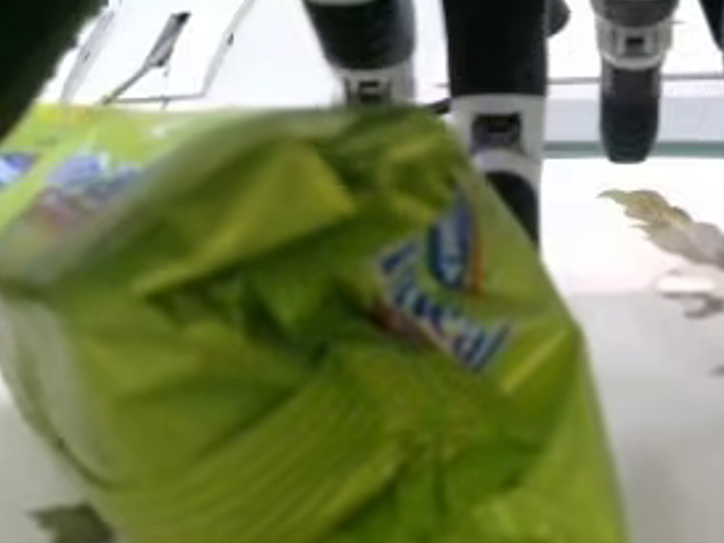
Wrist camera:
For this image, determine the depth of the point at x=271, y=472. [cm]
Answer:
Around 9.1 cm
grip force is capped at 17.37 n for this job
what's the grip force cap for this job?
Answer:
17.37 n
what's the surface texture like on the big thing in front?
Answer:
shiny and wrinkled
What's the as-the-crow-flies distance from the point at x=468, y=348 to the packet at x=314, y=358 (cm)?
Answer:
Around 1.5 cm
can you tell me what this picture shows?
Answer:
a crinkled green plastic packet with blue lettering fills much of the view, with black and white robotic fingers above it and a pale surface with leaf-like shapes behind.
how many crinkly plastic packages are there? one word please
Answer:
one
